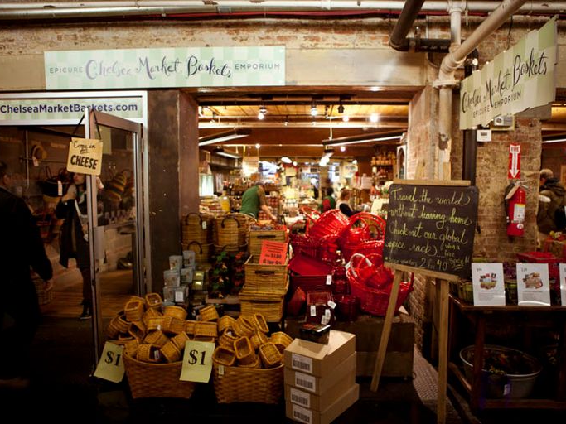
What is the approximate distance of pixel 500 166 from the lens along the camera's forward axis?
449cm

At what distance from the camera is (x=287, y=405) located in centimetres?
327

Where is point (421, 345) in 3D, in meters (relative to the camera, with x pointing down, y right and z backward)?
(1.62, 1.68, -4.68)

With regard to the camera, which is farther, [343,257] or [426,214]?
[343,257]

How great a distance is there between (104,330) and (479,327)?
4462 millimetres

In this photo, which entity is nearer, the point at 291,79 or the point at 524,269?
the point at 524,269

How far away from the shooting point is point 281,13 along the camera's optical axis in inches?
181

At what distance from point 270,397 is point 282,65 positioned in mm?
3622

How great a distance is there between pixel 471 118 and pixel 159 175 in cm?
369

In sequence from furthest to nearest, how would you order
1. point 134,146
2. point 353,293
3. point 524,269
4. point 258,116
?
point 258,116
point 134,146
point 353,293
point 524,269

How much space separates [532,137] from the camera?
4469 millimetres

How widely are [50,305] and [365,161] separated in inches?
431

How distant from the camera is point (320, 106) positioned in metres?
7.99

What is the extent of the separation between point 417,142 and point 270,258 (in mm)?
2441

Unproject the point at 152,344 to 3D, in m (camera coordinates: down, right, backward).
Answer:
(1.23, -1.20, -3.65)

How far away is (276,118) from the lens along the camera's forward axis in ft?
28.3

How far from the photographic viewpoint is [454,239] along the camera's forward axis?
3243mm

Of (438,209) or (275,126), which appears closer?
(438,209)

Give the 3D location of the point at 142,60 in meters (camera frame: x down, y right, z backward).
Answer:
(-1.85, -1.71, -4.83)

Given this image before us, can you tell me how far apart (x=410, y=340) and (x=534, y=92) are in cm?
249

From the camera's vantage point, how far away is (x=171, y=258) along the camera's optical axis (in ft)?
15.0

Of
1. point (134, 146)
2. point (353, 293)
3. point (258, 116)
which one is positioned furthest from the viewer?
point (258, 116)

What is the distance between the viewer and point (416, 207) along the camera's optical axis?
11.4 ft
